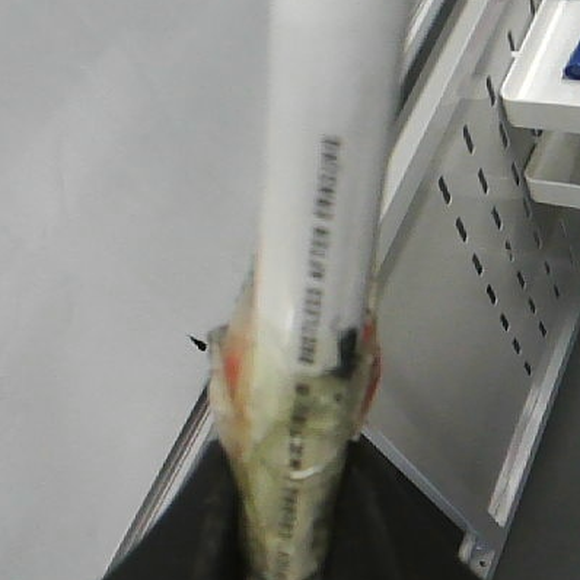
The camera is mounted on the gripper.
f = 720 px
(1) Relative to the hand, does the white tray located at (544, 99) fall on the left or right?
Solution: From what I can see, right.
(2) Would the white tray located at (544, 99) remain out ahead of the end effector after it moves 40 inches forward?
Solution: Nope.
